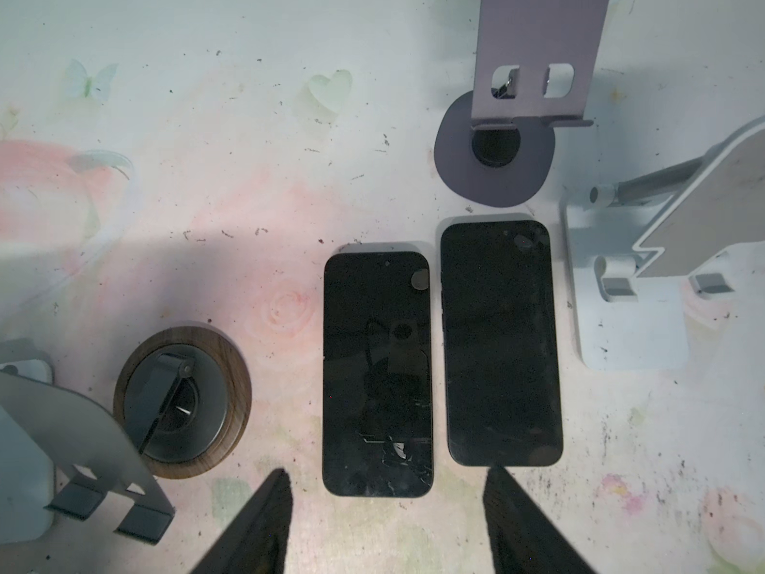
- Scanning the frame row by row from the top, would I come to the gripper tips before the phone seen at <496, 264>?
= no
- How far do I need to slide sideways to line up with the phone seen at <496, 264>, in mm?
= 78 to the right
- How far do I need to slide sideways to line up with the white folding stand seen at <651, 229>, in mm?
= 123 to the right
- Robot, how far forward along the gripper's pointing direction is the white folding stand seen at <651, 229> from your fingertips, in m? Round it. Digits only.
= 0.08
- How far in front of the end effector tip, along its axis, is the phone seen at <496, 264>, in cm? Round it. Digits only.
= 15
